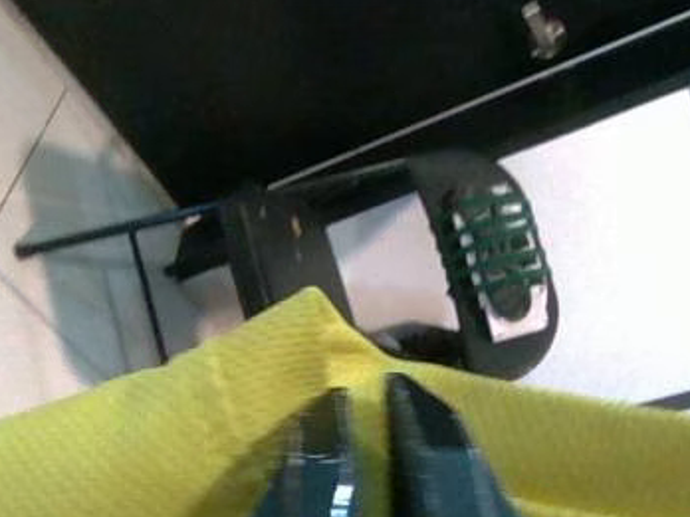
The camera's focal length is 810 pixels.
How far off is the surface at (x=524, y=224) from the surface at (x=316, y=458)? 111 cm
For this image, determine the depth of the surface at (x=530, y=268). 115 cm
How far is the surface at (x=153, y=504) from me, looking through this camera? 10 cm
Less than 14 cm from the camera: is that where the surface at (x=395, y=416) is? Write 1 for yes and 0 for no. 1
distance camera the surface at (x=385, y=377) 11 cm
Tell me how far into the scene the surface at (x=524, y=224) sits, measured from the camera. 116 cm
